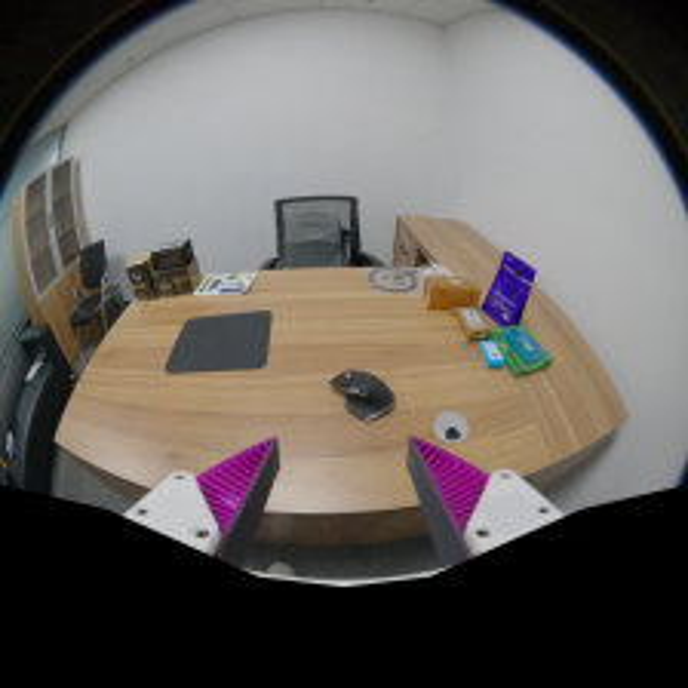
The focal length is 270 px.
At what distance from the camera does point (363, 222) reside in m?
1.849

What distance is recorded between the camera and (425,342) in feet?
2.022

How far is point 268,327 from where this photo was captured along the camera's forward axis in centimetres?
64.5

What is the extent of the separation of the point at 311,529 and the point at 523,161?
1564 millimetres

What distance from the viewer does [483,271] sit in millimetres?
939

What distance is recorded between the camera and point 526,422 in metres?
0.436

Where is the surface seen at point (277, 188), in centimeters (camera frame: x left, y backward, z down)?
(47.0, -163.5, -108.8)

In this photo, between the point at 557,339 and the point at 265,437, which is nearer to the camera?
the point at 265,437

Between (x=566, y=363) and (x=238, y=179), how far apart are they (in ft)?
6.891

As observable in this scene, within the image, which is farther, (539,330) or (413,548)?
(413,548)

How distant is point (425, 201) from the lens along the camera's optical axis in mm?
1736

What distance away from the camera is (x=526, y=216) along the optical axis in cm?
92.2

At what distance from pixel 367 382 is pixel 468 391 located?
0.218 meters

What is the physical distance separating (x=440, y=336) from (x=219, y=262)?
6.330 feet

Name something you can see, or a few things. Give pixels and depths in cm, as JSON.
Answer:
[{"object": "black office chair", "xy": [314, 231], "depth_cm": 117.8}, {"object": "wooden table", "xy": [308, 416], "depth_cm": 46.2}, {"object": "blue upright card", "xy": [508, 290], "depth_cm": 63.3}, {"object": "dark computer mouse", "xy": [363, 391], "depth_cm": 45.3}, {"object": "small box", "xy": [492, 354], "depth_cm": 55.4}]

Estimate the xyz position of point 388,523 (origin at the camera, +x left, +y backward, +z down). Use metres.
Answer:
(-0.084, -0.423, 0.345)

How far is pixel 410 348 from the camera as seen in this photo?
0.601m

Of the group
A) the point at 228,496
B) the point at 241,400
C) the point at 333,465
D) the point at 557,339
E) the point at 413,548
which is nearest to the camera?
the point at 228,496
